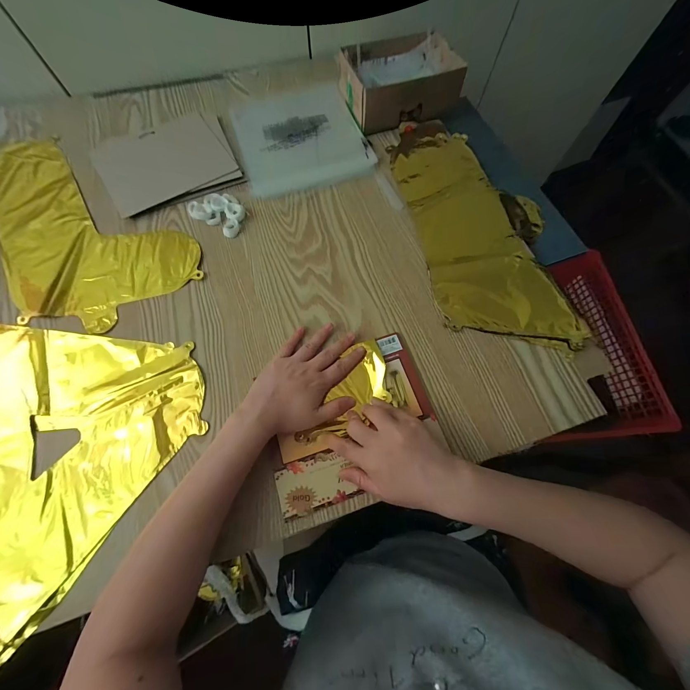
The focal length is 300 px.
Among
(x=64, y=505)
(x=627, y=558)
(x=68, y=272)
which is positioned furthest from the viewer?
(x=68, y=272)

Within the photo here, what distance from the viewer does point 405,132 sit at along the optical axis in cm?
54.2

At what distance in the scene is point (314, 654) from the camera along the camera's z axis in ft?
0.864

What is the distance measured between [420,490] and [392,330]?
0.194m

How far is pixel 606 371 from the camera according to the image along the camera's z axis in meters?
0.766

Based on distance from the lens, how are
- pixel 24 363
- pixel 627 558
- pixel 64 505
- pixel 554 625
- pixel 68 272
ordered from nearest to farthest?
1. pixel 627 558
2. pixel 64 505
3. pixel 24 363
4. pixel 68 272
5. pixel 554 625

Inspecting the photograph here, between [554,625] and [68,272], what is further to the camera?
[554,625]

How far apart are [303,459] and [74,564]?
244 mm

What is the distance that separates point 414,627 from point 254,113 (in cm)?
75.8

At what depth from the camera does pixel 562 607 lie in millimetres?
596

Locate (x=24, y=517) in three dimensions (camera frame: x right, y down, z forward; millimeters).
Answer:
(-338, 182, 316)

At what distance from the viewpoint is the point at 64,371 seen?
14.71 inches

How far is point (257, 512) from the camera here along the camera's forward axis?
1.040ft

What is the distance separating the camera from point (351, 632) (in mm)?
269

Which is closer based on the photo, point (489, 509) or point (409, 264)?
point (489, 509)

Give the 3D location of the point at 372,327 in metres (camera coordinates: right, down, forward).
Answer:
(0.037, -0.023, 0.399)

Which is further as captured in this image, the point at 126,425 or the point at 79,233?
the point at 79,233

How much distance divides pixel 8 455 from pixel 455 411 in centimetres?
52.7

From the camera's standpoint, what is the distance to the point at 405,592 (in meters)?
0.301

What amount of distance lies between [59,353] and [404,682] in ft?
1.619

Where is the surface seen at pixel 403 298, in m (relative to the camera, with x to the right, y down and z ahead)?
(0.081, -0.064, 0.416)

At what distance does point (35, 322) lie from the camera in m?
0.402

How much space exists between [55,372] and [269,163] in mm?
433
